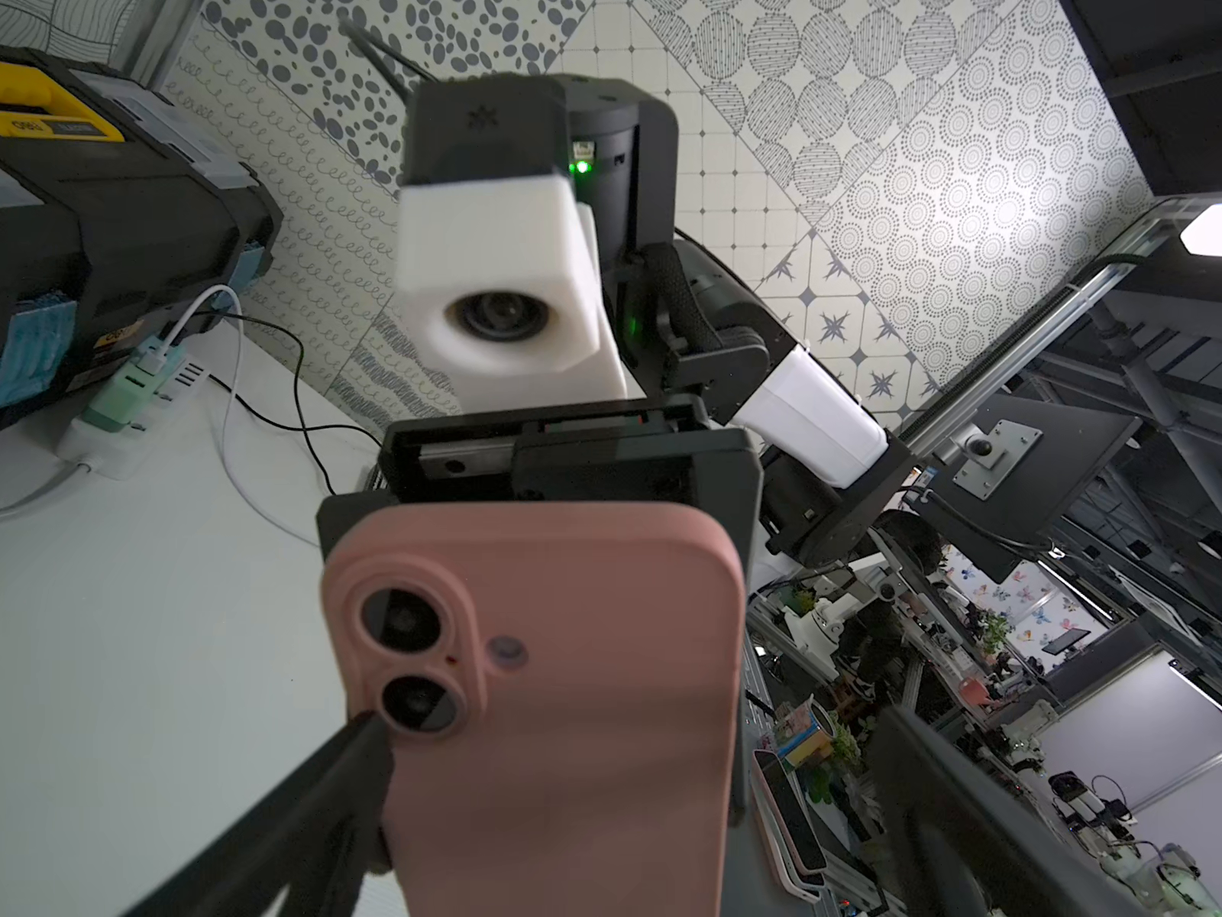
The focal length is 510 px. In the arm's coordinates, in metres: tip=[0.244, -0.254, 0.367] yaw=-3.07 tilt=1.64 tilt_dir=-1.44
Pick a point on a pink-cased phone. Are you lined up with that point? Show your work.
Pink-cased phone: pixel (537, 632)
Where the gripper would land if it went straight down: (632, 738)
Offset right in the picture ~ -0.027 m
Offset up in the picture ~ 0.002 m
Picture right, in the arm's axes = (cos(yaw), sin(yaw)) = (cos(-3.07), sin(-3.07)) = (-0.997, -0.072)
Picture up, in the arm's axes = (-sin(yaw), cos(yaw)) = (0.072, -0.997)
Move = offset right * picture right + offset up * picture up = -0.027 * (-0.997, -0.072) + 0.002 * (0.072, -0.997) = (0.027, 0.000) m
Target = tip + move = (0.244, -0.254) + (0.027, 0.000) = (0.271, -0.254) m
Length of the move = sqrt(0.027**2 + 0.000**2) = 0.027 m
Lined up (within 0.02 m)? 0.027 >= 0.02, so no
